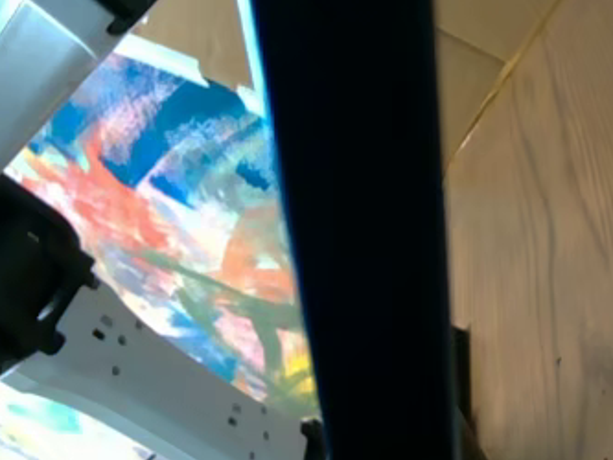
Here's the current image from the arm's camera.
(1) Can you tell if the spot at pixel [606, 247] is more than 1000 millimeters away from the camera?
Solution: No.
(2) What's the range from the camera to the spot at pixel [150, 374]?
Solution: 373 millimeters.
(3) please estimate depth for the spot at pixel [516, 92]
Solution: 726 millimeters.
(4) Tell me whether the spot at pixel [181, 212] is closer to the camera than the spot at pixel [229, 400].
Solution: No.
(5) The spot at pixel [205, 103] or the spot at pixel [126, 289], farther from camera?
Solution: The spot at pixel [126, 289].
